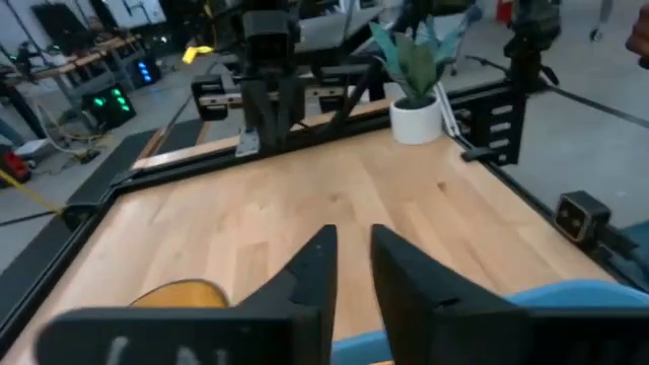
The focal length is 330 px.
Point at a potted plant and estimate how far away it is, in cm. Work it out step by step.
Location: (415, 113)
Edges: (416, 30), (431, 140)
Apparent size = sqrt((431 - 416)^2 + (140 - 30)^2) = 111 px
Real size: about 21.0 cm
Depth = focal length * real size / apparent size = 330 * 21.0 / 111 = 62.4 cm
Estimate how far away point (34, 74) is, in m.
3.294
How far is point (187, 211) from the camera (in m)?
0.633
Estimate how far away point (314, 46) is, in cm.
98.7
